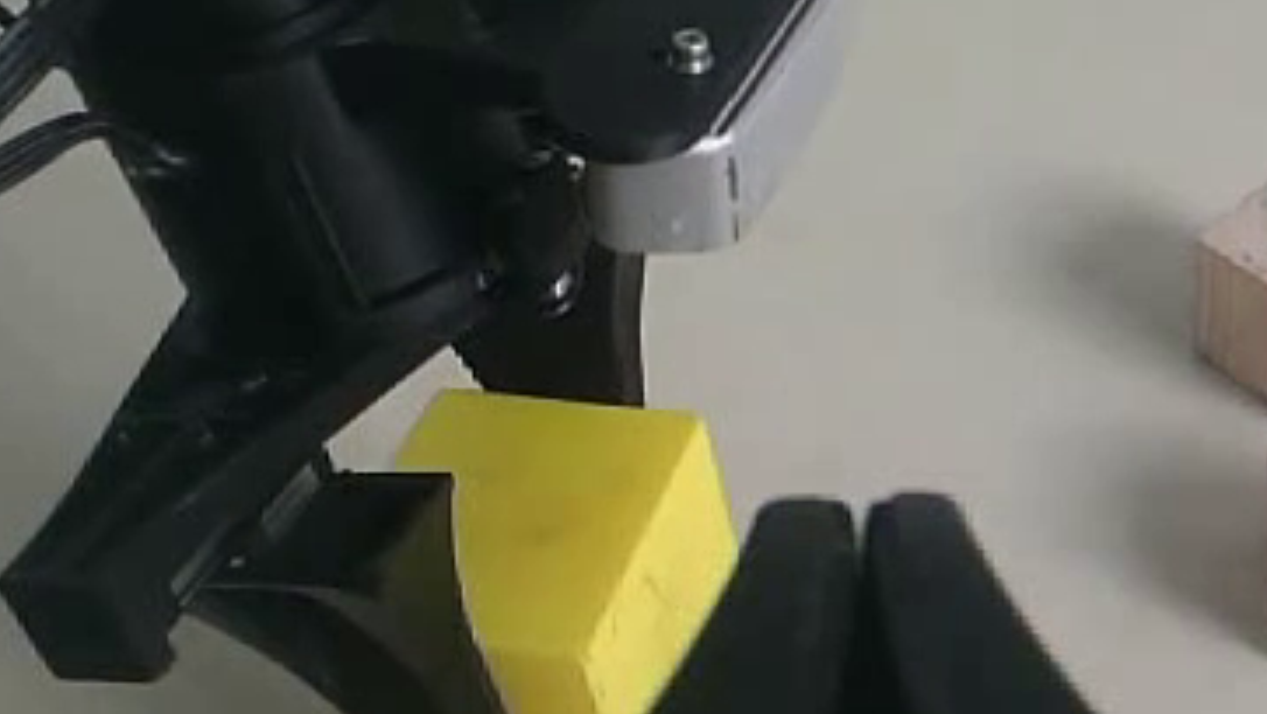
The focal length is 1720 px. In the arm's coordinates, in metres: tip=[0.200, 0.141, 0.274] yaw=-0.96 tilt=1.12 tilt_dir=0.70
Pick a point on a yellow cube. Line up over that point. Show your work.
Yellow cube: at (589, 509)
Where the gripper would land: below the picture
Offset right in the picture ≈ -0.082 m
Offset up in the picture ≈ 0.129 m
Picture right, in the arm's axes = (cos(yaw), sin(yaw)) = (cos(-0.96), sin(-0.96)) = (0.574, -0.819)
Picture up, in the arm's axes = (-sin(yaw), cos(yaw)) = (0.819, 0.574)
Move = offset right * picture right + offset up * picture up = -0.082 * (0.574, -0.819) + 0.129 * (0.819, 0.574) = (0.059, 0.141) m
Target = tip + move = (0.200, 0.141) + (0.059, 0.141) = (0.259, 0.282) m
Length of the move = sqrt(0.059^2 + 0.141^2) = 0.153 m
Lined up to begin with (within 0.02 m)? 0.153 >= 0.02, so no
